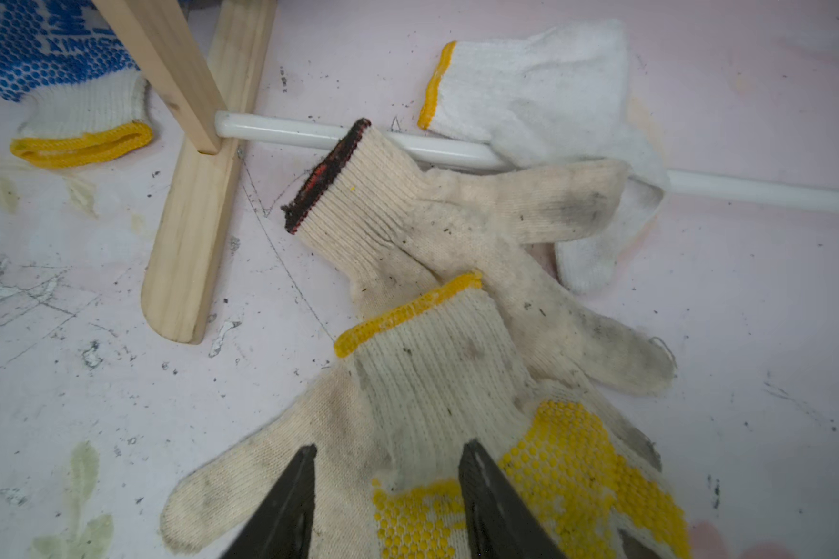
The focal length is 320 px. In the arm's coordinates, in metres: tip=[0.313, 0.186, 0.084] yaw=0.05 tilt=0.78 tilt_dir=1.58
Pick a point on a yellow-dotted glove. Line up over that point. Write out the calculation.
Yellow-dotted glove: at (427, 396)
Going straight down, the gripper lands at: (384, 447)
Gap right in the picture: about 0.017 m
Gap up in the picture: about 0.017 m
Picture right, in the arm's axes = (cos(yaw), sin(yaw)) = (cos(0.05), sin(0.05)) = (0.999, 0.050)
Picture up, in the arm's axes = (-sin(yaw), cos(yaw)) = (-0.050, 0.999)
Move = gap right * picture right + gap up * picture up = 0.017 * (0.999, 0.050) + 0.017 * (-0.050, 0.999) = (0.016, 0.018) m
New position = tip + move = (0.313, 0.186) + (0.016, 0.018) = (0.329, 0.204) m
Distance to move = sqrt(0.016^2 + 0.018^2) = 0.024 m
Lined up to begin with (within 0.02 m)? 0.024 >= 0.02, so no
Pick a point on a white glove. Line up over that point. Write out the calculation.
White glove: at (536, 84)
Going straight down, the gripper lands at: (384, 447)
Gap right in the picture: about 0.082 m
Gap up in the picture: about 0.168 m
Picture right, in the arm's axes = (cos(yaw), sin(yaw)) = (cos(0.05), sin(0.05)) = (0.999, 0.050)
Picture up, in the arm's axes = (-sin(yaw), cos(yaw)) = (-0.050, 0.999)
Move = gap right * picture right + gap up * picture up = 0.082 * (0.999, 0.050) + 0.168 * (-0.050, 0.999) = (0.074, 0.172) m
New position = tip + move = (0.313, 0.186) + (0.074, 0.172) = (0.387, 0.358) m
Distance to move = sqrt(0.074^2 + 0.172^2) = 0.187 m
Lined up to begin with (within 0.02 m)? 0.187 >= 0.02, so no
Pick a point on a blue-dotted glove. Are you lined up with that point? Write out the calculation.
Blue-dotted glove: at (47, 54)
Going straight down, the gripper lands at: (384, 447)
Gap right in the picture: about -0.211 m
Gap up in the picture: about 0.201 m
Picture right, in the arm's axes = (cos(yaw), sin(yaw)) = (cos(0.05), sin(0.05)) = (0.999, 0.050)
Picture up, in the arm's axes = (-sin(yaw), cos(yaw)) = (-0.050, 0.999)
Move = gap right * picture right + gap up * picture up = -0.211 * (0.999, 0.050) + 0.201 * (-0.050, 0.999) = (-0.221, 0.190) m
New position = tip + move = (0.313, 0.186) + (-0.221, 0.190) = (0.092, 0.376) m
Distance to move = sqrt((-0.221)^2 + 0.190^2) = 0.291 m
Lined up (within 0.02 m)? 0.291 >= 0.02, so no
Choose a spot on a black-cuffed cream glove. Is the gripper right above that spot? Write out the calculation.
Black-cuffed cream glove: at (476, 237)
Going straight down, the gripper lands at: (384, 447)
Gap right in the picture: about 0.043 m
Gap up in the picture: about 0.084 m
Picture right, in the arm's axes = (cos(yaw), sin(yaw)) = (cos(0.05), sin(0.05)) = (0.999, 0.050)
Picture up, in the arm's axes = (-sin(yaw), cos(yaw)) = (-0.050, 0.999)
Move = gap right * picture right + gap up * picture up = 0.043 * (0.999, 0.050) + 0.084 * (-0.050, 0.999) = (0.039, 0.086) m
New position = tip + move = (0.313, 0.186) + (0.039, 0.086) = (0.352, 0.272) m
Distance to move = sqrt(0.039^2 + 0.086^2) = 0.094 m
Lined up (within 0.02 m)? 0.094 >= 0.02, so no
